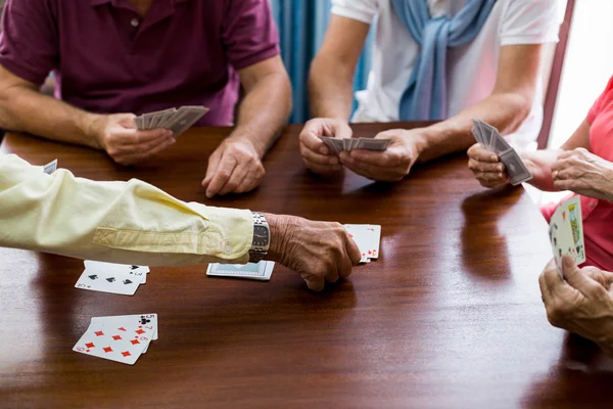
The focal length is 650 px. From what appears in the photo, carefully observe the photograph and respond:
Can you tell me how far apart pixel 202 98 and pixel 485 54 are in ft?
3.29

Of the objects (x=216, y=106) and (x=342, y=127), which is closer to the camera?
(x=342, y=127)

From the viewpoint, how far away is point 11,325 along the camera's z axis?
1206mm

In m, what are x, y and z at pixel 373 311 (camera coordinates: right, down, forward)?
(0.13, 0.21, 1.25)

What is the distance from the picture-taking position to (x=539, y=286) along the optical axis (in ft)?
4.04

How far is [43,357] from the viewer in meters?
1.13

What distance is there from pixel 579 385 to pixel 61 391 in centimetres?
86

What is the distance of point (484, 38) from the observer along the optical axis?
2186 mm

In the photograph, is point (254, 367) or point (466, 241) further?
point (466, 241)

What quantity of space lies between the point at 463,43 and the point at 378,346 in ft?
4.71

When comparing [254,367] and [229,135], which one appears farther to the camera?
[229,135]

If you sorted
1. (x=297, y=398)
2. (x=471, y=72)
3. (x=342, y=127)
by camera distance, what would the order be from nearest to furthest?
1. (x=297, y=398)
2. (x=342, y=127)
3. (x=471, y=72)

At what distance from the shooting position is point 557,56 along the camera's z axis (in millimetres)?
2865

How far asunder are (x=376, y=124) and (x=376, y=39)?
493 mm

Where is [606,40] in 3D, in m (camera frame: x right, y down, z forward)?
(1.21, -0.66, 2.61)

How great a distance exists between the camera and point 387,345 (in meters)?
1.16

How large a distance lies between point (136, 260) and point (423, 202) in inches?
29.4

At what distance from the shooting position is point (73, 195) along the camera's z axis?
4.09ft

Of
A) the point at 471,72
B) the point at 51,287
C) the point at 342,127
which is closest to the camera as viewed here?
the point at 51,287

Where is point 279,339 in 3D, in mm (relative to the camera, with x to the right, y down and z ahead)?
(-49, 246, 1173)

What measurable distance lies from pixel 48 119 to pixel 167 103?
43 cm

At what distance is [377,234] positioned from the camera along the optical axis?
149cm

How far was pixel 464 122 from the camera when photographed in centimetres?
192
